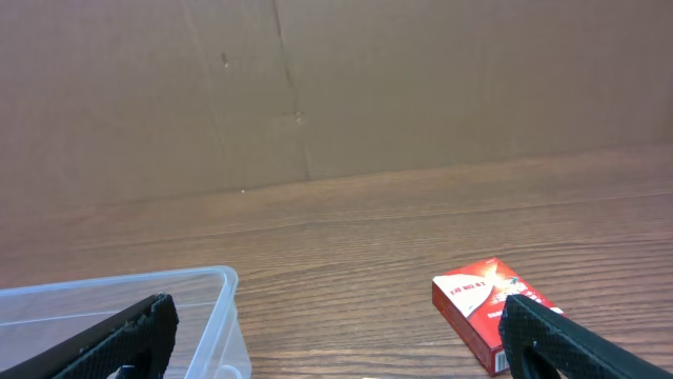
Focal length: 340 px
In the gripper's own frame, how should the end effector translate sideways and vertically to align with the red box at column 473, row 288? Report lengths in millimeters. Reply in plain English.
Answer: The in-plane displacement from the gripper axis to the red box at column 473, row 288 amounts to 125 millimeters right and 138 millimeters down.
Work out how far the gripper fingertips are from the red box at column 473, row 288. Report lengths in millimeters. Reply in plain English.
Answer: The distance from the fingertips to the red box at column 473, row 288 is 251 millimeters.
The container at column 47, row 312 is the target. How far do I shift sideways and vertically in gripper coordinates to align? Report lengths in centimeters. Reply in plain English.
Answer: To line the gripper up with the container at column 47, row 312 in its own frame, it should move 24.5 centimeters left and 14.5 centimeters down.
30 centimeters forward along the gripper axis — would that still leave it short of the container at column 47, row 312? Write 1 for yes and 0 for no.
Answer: 0
